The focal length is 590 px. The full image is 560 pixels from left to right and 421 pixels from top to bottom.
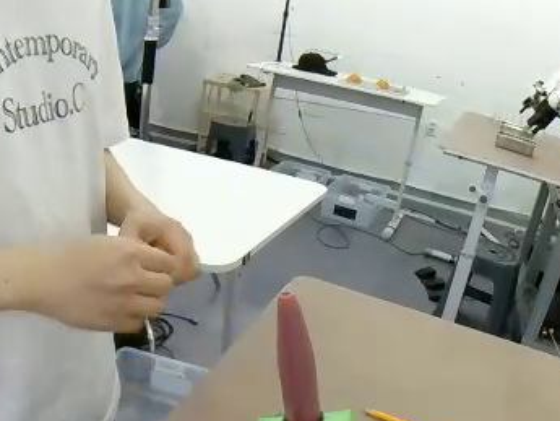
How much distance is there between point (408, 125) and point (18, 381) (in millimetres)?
3717

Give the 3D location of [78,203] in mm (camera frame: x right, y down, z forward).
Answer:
(-207, -10, 586)

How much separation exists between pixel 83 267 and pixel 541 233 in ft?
9.07

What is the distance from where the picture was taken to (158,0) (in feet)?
6.40

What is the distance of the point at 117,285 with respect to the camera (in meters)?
0.46

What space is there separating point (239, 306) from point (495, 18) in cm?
258.8

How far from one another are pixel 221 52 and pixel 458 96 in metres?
1.79

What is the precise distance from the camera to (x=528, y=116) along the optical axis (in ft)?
8.84

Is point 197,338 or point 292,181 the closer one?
point 292,181

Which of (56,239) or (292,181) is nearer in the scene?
(56,239)

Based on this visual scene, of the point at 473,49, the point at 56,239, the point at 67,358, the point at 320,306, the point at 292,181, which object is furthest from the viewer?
the point at 473,49

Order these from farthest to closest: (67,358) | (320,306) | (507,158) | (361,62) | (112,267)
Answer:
1. (361,62)
2. (507,158)
3. (320,306)
4. (67,358)
5. (112,267)

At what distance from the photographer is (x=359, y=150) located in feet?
13.69

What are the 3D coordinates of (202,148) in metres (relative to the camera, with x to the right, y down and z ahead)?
(-0.549, -0.442, 4.149)

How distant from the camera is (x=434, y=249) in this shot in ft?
12.00

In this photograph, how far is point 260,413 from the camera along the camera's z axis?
67.8cm

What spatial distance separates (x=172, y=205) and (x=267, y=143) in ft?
9.36

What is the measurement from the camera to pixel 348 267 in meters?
3.26

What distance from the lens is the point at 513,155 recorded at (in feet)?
7.95

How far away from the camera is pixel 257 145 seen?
395.0 centimetres

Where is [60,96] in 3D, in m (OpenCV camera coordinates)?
(-0.212, -0.115, 0.543)

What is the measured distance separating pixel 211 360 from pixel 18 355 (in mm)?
1746

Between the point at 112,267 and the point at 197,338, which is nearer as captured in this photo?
the point at 112,267
